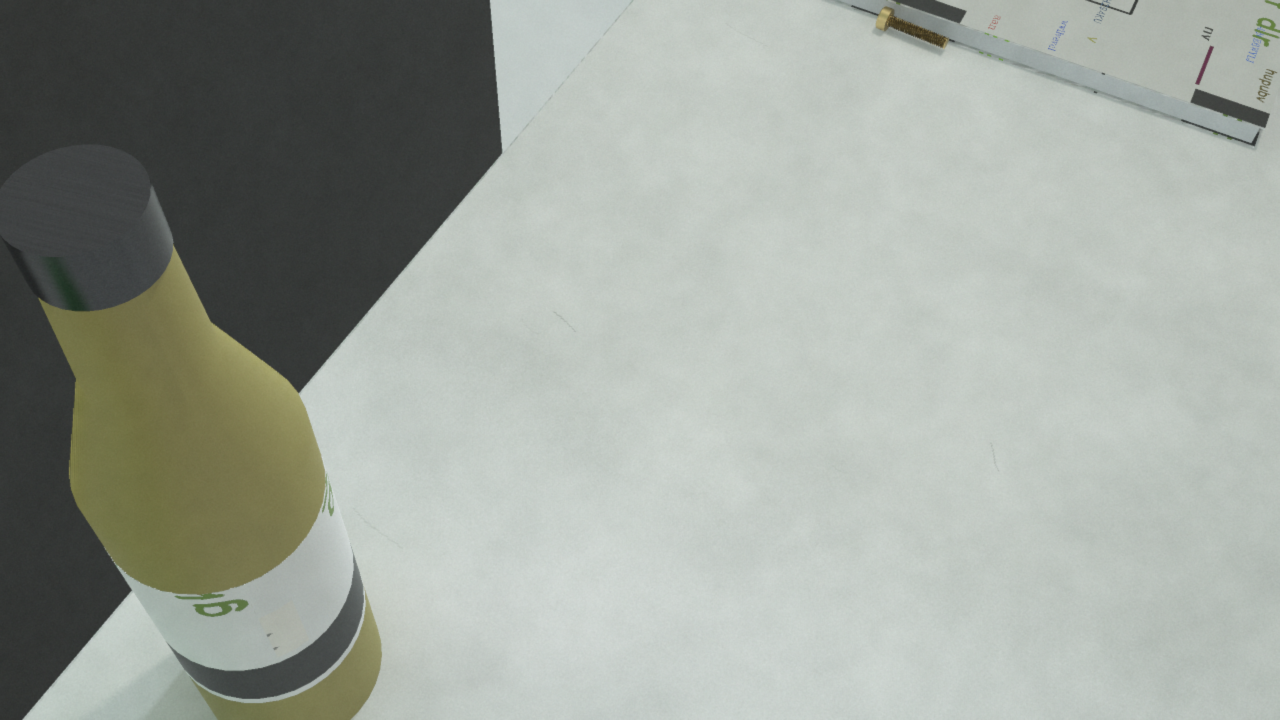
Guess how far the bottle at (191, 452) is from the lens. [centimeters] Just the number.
30.2
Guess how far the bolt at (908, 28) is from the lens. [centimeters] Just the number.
63.4
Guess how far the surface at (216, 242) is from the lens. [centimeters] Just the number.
102.6
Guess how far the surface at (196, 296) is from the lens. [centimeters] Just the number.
29.1
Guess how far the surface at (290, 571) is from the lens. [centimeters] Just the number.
34.7
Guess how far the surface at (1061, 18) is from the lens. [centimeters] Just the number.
63.3
